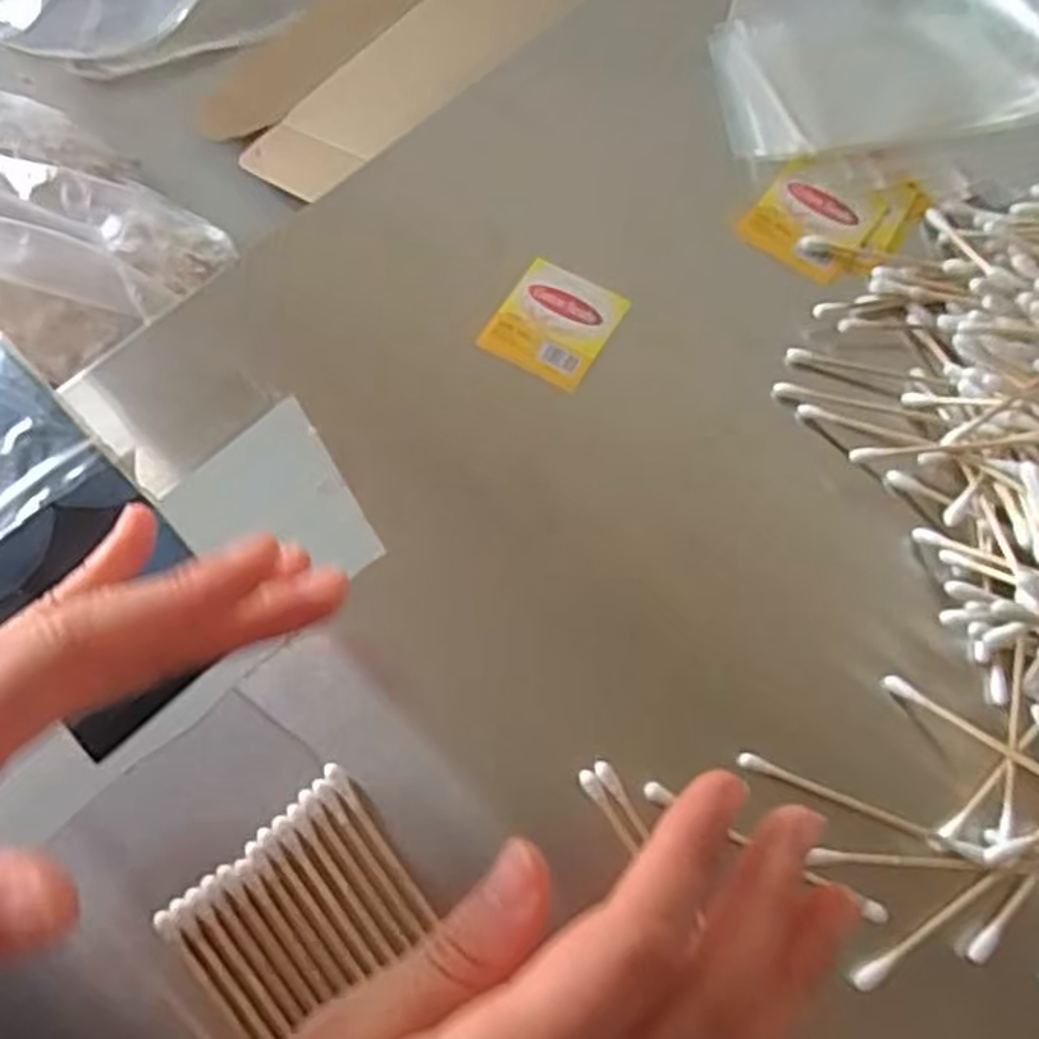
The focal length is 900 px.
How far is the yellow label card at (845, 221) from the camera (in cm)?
33.0
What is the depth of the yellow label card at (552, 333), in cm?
31.9
